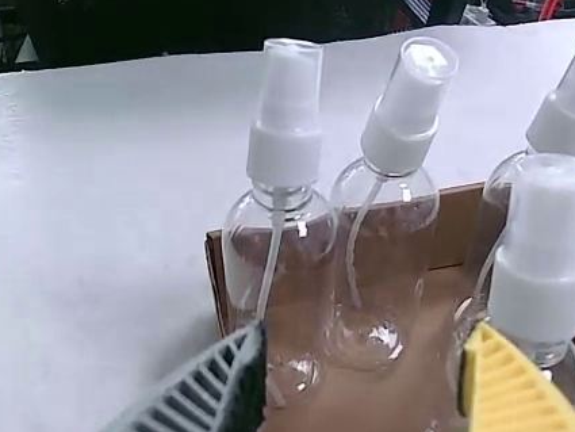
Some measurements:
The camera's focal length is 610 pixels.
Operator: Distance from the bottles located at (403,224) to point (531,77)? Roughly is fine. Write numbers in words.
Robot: Thirty-two centimetres.
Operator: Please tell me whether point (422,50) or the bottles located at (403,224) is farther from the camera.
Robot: The bottles located at (403,224).
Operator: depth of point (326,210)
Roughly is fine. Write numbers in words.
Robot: Twenty-one centimetres.
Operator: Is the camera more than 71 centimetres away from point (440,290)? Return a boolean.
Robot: False
